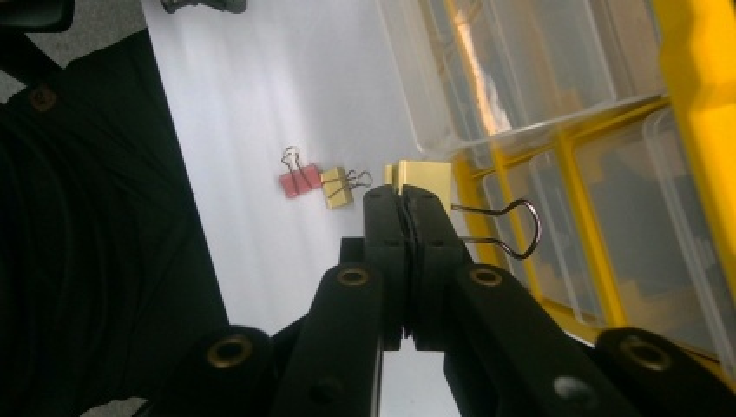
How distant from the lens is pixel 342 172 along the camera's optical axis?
1.402 feet

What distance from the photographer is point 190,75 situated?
43.1 centimetres

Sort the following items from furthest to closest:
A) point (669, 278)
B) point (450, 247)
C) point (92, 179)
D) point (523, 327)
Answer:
point (92, 179), point (669, 278), point (450, 247), point (523, 327)

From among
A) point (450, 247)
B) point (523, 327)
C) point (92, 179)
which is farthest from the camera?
point (92, 179)

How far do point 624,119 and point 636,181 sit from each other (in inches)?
1.25

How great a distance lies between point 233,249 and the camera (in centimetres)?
42.8

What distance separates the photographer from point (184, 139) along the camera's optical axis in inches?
16.88

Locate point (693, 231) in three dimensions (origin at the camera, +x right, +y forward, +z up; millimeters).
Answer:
(133, 152, -9)

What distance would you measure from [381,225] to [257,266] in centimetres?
36.1

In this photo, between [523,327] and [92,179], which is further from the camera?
[92,179]

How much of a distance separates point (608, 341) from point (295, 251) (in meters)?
0.39

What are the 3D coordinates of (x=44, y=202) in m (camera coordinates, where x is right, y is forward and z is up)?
(-0.353, 0.409, 0.008)

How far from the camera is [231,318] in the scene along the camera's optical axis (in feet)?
1.40

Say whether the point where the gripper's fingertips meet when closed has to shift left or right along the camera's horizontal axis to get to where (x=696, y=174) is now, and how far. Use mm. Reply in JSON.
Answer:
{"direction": "right", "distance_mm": 113}

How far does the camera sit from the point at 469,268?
79 millimetres

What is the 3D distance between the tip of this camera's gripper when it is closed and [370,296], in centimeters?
4.3

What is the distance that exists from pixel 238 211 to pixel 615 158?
36.2 centimetres

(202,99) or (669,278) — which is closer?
(669,278)

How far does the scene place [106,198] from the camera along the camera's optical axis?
0.47 metres

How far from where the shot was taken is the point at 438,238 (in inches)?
3.47

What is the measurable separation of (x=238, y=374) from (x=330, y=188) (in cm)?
36.9

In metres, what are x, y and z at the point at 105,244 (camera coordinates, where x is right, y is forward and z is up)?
(-0.314, 0.449, -0.041)

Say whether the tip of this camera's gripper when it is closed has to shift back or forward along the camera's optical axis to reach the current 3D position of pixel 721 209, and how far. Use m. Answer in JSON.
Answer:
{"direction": "forward", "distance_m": 0.022}

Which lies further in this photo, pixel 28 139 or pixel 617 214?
pixel 28 139

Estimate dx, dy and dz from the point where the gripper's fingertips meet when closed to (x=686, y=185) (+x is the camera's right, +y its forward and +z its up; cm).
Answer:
(11.7, 3.5, 1.8)

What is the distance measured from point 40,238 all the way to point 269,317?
259 mm

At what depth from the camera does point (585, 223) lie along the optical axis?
225mm
